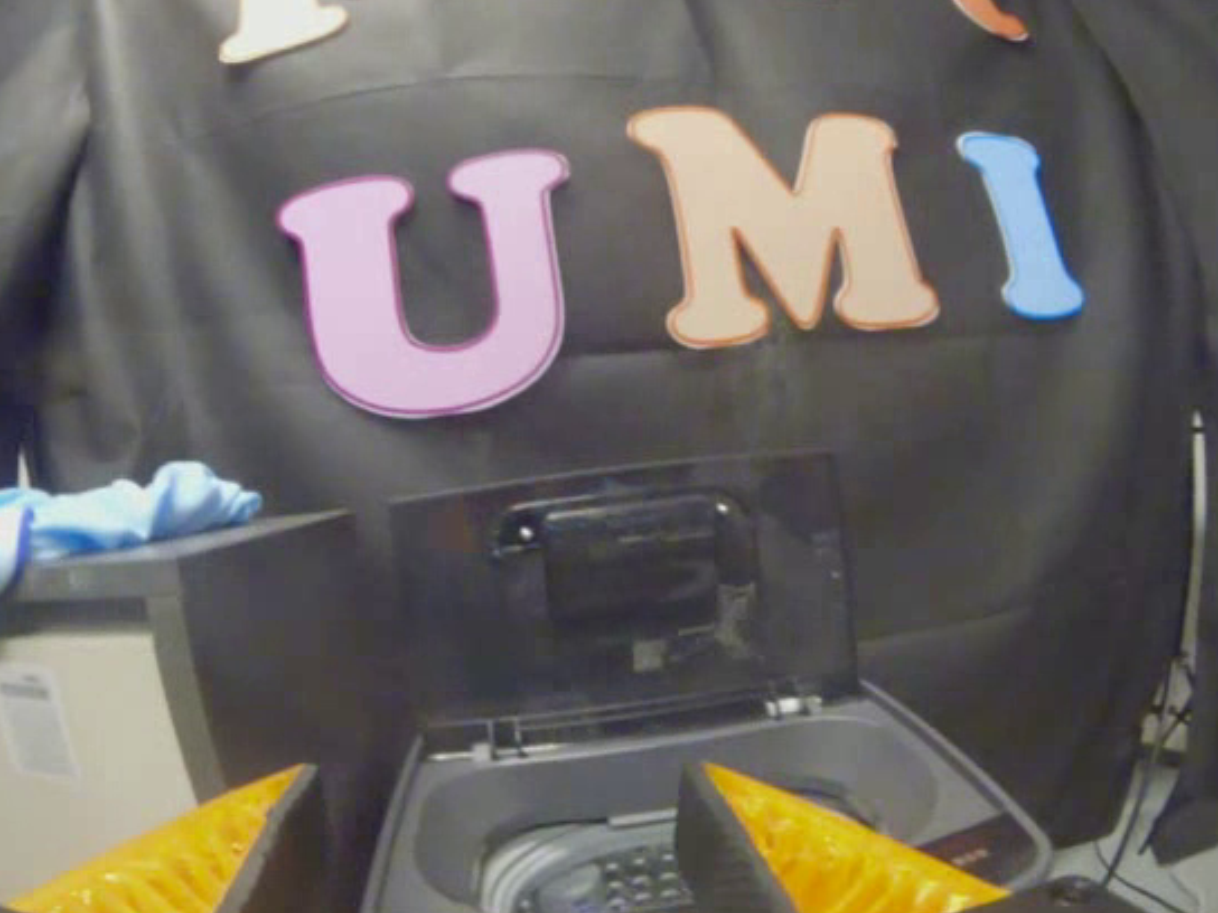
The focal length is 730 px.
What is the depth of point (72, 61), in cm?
67.7
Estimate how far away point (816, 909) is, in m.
0.084
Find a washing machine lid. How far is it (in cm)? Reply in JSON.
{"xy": [623, 596], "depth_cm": 53.1}
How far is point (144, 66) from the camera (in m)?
0.709
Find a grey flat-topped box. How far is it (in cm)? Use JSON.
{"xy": [175, 667], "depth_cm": 24.1}
